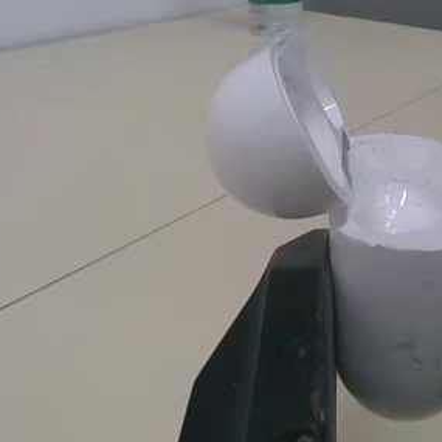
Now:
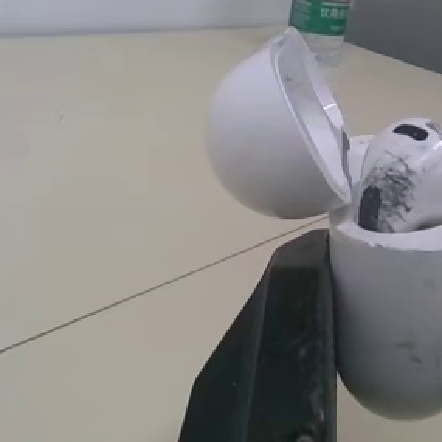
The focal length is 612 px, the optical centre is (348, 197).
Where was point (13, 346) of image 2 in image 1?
[31, 298]
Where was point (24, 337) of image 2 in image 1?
[40, 289]
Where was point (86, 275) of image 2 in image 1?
[86, 236]
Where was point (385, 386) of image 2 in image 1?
on the gripper
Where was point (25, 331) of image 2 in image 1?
[40, 285]
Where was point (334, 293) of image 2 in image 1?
on the gripper
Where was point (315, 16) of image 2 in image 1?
out of view
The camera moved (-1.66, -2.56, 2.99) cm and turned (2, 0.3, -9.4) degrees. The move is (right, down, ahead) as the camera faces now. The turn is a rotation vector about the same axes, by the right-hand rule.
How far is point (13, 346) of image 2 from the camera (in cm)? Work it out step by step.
Same point in image 1: (31, 298)
Lens distortion: too large to triangulate
Depth: about 21.9 cm
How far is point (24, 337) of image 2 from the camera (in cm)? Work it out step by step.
Same point in image 1: (40, 289)
Lens distortion: too large to triangulate
Depth: about 22.3 cm
